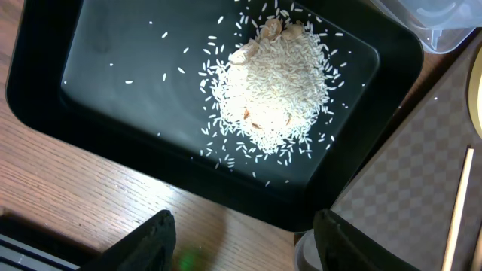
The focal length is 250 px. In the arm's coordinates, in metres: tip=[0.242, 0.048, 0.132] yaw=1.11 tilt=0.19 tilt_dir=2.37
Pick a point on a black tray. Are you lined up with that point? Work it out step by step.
Black tray: pixel (106, 115)
Where the gripper would land: (233, 131)
Offset right in the image ≈ -0.115 m
Offset up in the image ≈ 0.014 m
Image right, in the arm's axes = (cos(yaw), sin(yaw)) = (cos(1.11), sin(1.11)) = (0.445, 0.896)
Image up, in the arm's axes = (-sin(yaw), cos(yaw)) = (-0.896, 0.445)
Move = offset right × image right + offset up × image up = -0.115 × (0.445, 0.896) + 0.014 × (-0.896, 0.445) = (-0.064, -0.097) m
New position = tip + move = (0.242, 0.048) + (-0.064, -0.097) = (0.178, -0.049) m
Length of the move = √((-0.064)² + (-0.097)²) = 0.116 m
Lined up (within 0.02 m)? 0.116 ≥ 0.02, so no
